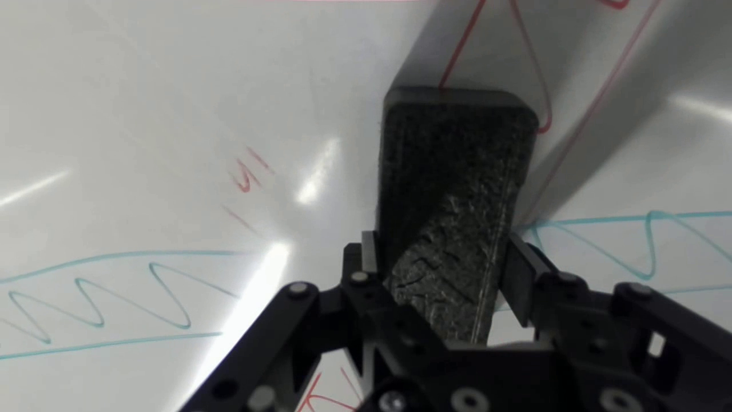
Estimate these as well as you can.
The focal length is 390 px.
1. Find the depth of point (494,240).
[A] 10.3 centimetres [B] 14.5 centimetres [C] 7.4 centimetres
B
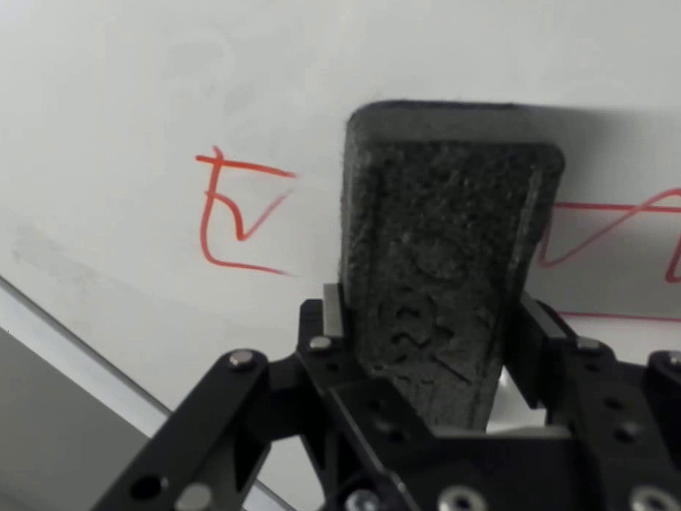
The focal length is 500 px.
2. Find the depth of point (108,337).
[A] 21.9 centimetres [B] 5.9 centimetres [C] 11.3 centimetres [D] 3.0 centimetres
A
